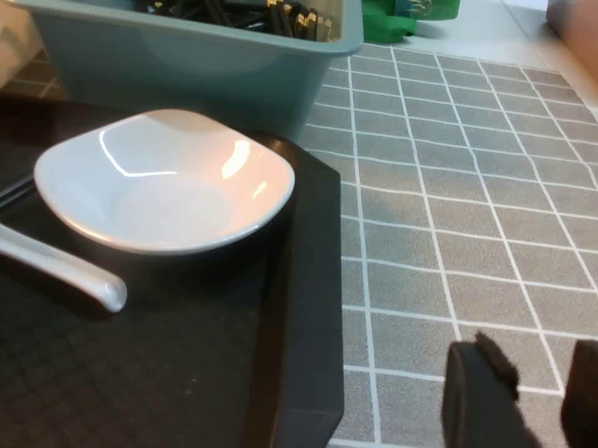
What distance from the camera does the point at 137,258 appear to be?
311 millimetres

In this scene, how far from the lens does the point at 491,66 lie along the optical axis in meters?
0.62

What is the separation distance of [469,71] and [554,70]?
0.12 meters

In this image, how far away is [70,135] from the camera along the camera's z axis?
0.40 meters

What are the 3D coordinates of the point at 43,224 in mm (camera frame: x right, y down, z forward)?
(-142, 1, 323)

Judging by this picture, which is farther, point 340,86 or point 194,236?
point 340,86

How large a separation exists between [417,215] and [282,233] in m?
0.11

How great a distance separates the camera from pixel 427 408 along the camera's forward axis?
263mm

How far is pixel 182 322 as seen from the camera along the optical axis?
281 millimetres

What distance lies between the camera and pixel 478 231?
377 mm

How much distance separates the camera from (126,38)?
0.36 metres

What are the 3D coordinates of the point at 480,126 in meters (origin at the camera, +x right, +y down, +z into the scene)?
(0.161, -0.087, 0.499)

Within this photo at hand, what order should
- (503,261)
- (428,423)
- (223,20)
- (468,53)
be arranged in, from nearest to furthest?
1. (428,423)
2. (503,261)
3. (223,20)
4. (468,53)

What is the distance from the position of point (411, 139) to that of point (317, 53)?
5.99 inches

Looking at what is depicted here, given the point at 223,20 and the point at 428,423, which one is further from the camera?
the point at 223,20

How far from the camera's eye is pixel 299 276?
27.2cm

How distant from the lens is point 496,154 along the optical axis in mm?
463

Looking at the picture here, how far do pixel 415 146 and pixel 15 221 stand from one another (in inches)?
11.56

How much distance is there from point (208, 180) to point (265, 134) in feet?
0.23

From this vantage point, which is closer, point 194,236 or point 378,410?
point 378,410

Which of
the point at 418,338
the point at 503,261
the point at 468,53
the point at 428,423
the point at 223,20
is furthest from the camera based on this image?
the point at 468,53

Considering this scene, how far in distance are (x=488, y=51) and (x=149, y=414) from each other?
575 mm

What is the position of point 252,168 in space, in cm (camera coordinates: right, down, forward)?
(-2.8, -3.4, 34.5)
